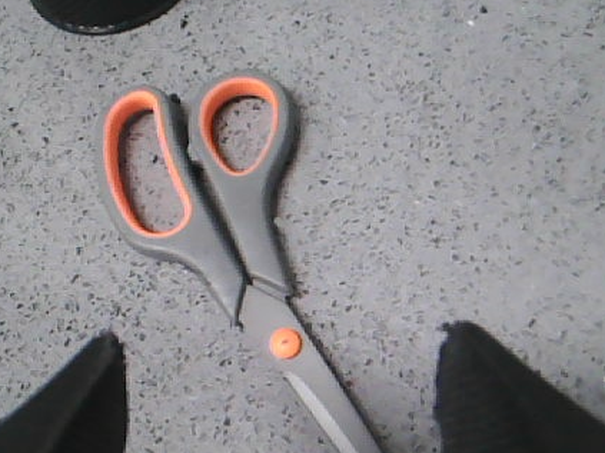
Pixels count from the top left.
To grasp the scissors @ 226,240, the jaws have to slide left.
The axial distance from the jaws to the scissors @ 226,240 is 12.2 cm.
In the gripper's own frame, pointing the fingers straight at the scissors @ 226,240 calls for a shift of 2.0 cm to the left and 3.0 cm down.
